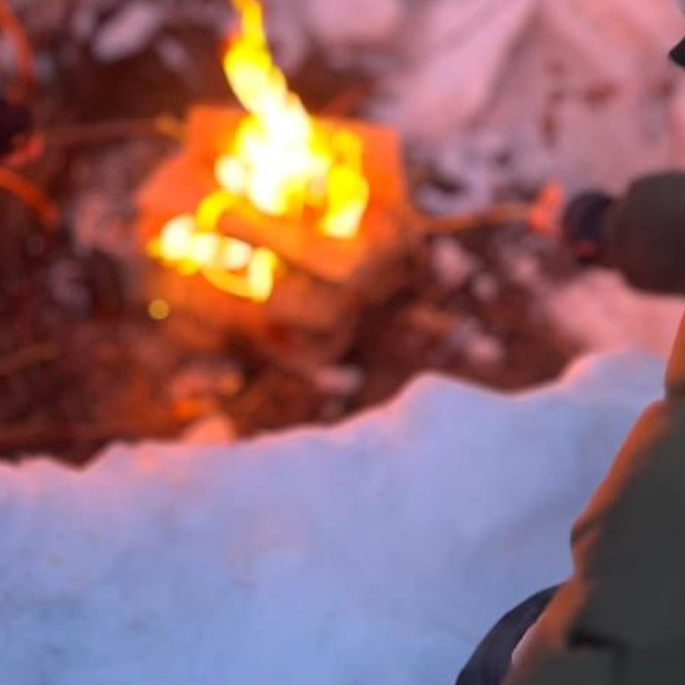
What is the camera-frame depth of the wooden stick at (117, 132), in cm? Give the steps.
Opposite edges: (34, 137), (182, 128)
Physical size across the view: about 23.4 cm
Apparent size = sqrt((182 - 34)^2 + (137 - 128)^2) = 148 px
Focal length: about 1050 px
Distance = focal length * physical size / apparent size = 1050 * 23.4 / 148 = 166.0 cm
